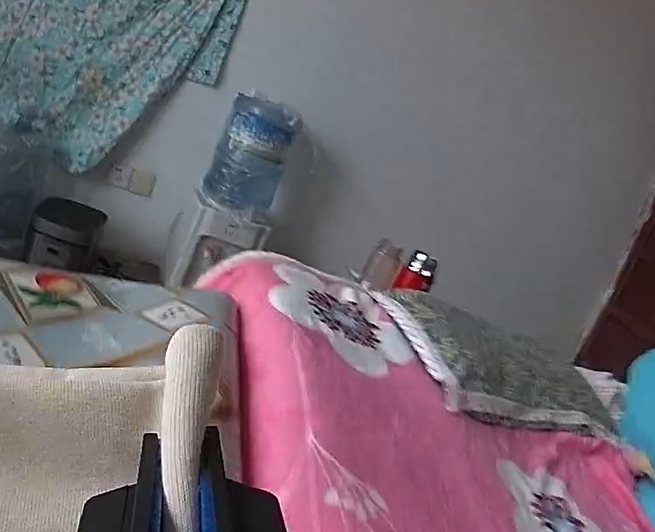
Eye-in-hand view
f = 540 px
Judging by eye, the point at column 15, row 231 is 1.65 m from the camera.
From the viewpoint of this photo, the pink flowered blanket at column 444, row 484 is 0.52 m away.
Between the point at column 438, row 365 and the grey pillow at column 505, row 370, the distance is 0.16 m.
For the grey pillow at column 505, row 370 versus the point at column 127, row 290, the deeper object is the grey pillow at column 505, row 370.
